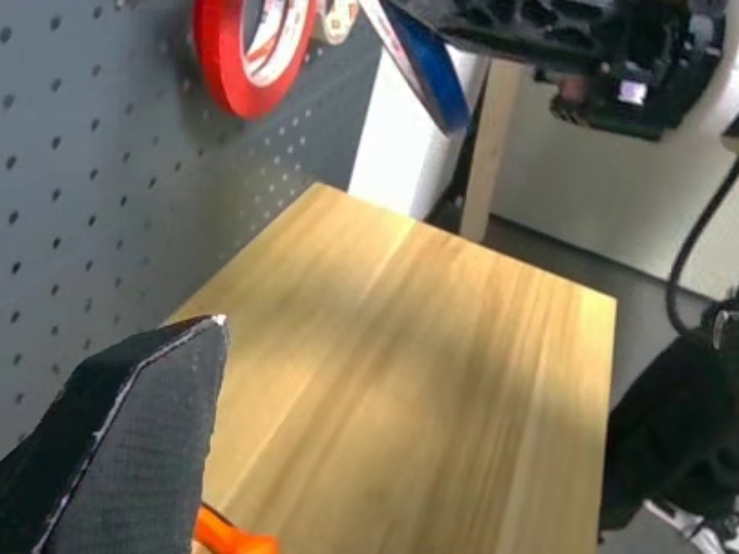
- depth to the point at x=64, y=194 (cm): 31.3
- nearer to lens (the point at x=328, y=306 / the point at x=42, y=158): point at x=42, y=158
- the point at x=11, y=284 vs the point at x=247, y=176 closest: point at x=11, y=284
